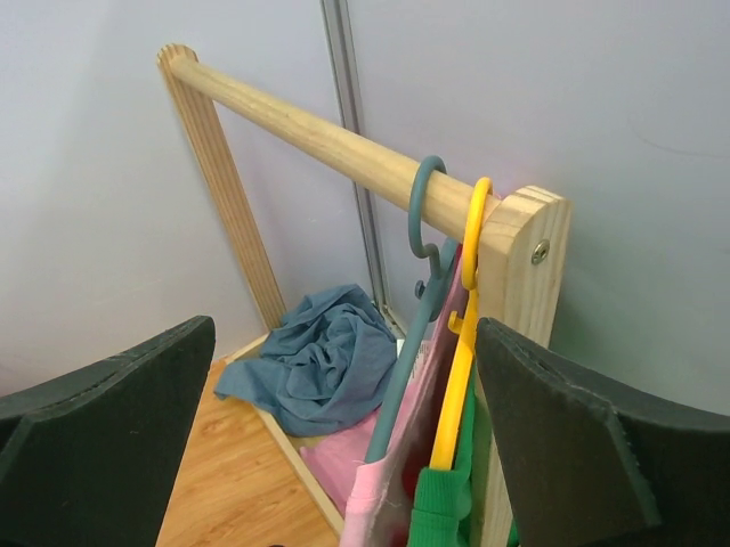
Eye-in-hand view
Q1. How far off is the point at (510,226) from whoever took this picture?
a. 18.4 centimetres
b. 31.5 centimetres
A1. a.

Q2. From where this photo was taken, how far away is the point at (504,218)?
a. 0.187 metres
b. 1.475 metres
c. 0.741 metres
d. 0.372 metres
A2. a.

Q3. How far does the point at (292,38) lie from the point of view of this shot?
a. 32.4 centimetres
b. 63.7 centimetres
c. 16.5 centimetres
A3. b.

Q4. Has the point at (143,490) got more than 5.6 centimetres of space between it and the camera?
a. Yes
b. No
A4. a.

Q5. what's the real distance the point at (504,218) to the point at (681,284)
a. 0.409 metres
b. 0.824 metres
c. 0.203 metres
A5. c.

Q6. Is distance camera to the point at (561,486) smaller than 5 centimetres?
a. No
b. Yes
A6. a.

